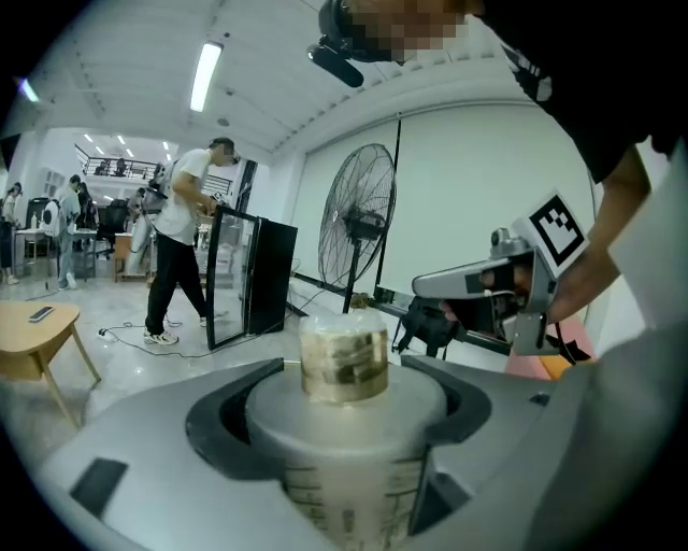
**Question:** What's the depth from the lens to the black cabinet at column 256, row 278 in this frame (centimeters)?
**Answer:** 129.4 cm.

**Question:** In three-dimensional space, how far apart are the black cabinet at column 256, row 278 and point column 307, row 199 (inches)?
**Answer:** 67.1 in.

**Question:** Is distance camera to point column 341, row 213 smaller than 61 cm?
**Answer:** No.

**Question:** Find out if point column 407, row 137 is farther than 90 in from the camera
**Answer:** No.

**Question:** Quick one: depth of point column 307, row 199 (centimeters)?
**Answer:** 242.7 cm.

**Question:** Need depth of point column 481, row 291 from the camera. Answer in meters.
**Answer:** 0.128 m.

